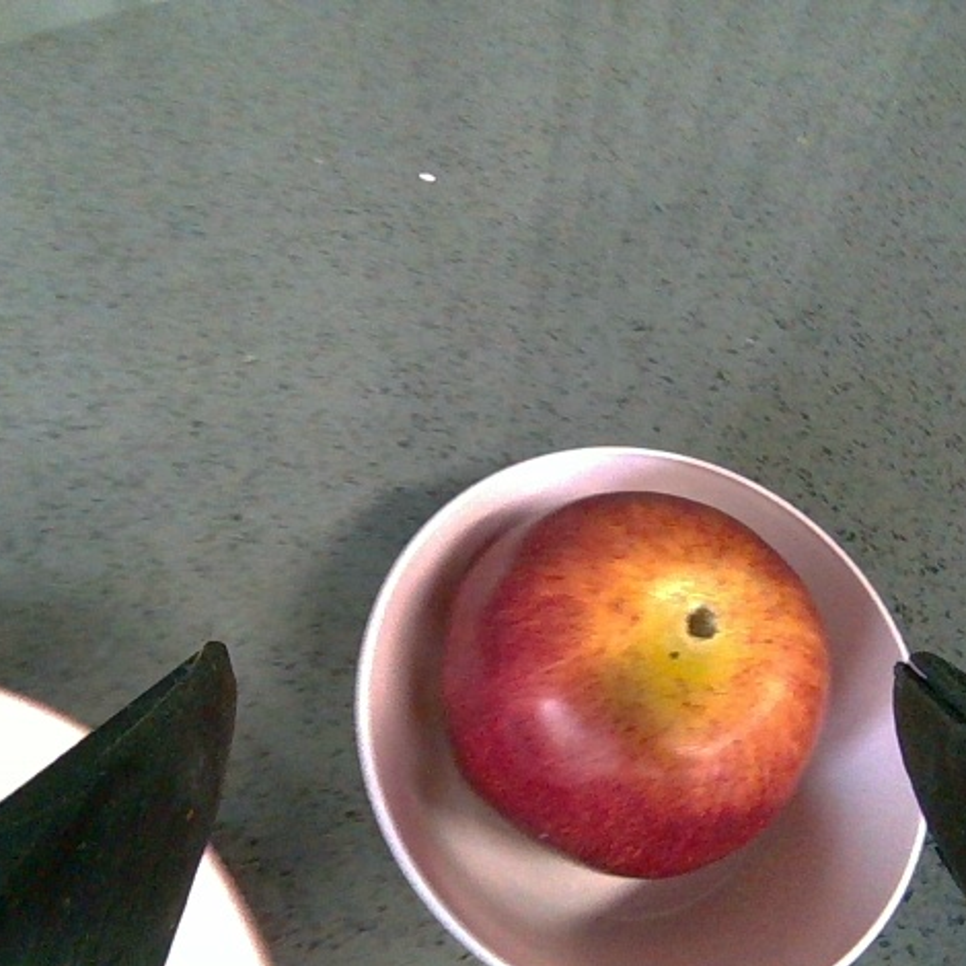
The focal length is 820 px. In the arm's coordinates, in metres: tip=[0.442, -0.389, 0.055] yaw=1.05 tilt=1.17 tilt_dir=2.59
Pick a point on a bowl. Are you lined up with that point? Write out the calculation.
Bowl: pixel (792, 905)
Going straight down, the gripper lands at: (477, 866)
Gap right in the picture ~ 0.059 m
Gap up in the picture ~ -0.011 m
Picture right, in the arm's axes = (cos(yaw), sin(yaw)) = (cos(1.05), sin(1.05)) = (0.498, 0.867)
Picture up, in the arm's axes = (-sin(yaw), cos(yaw)) = (-0.867, 0.498)
Move = gap right * picture right + gap up * picture up = 0.059 * (0.498, 0.867) + (-0.011) * (-0.867, 0.498) = (0.039, 0.046) m
New position = tip + move = (0.442, -0.389) + (0.039, 0.046) = (0.481, -0.343) m
Length of the move = sqrt(0.039**2 + 0.046**2) = 0.060 m
Lined up (within 0.02 m)? 0.060 >= 0.02, so no
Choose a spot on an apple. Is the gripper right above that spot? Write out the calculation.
Apple: pixel (636, 662)
Going straight down, the gripper lands at: (477, 866)
Gap right in the picture ~ 0.023 m
Gap up in the picture ~ 0.022 m
Picture right, in the arm's axes = (cos(yaw), sin(yaw)) = (cos(1.05), sin(1.05)) = (0.498, 0.867)
Picture up, in the arm's axes = (-sin(yaw), cos(yaw)) = (-0.867, 0.498)
Move = gap right * picture right + gap up * picture up = 0.023 * (0.498, 0.867) + 0.022 * (-0.867, 0.498) = (-0.008, 0.031) m
New position = tip + move = (0.442, -0.389) + (-0.008, 0.031) = (0.434, -0.358) m
Length of the move = sqrt((-0.008)**2 + 0.031**2) = 0.032 m
Lined up (within 0.02 m)? 0.032 >= 0.02, so no
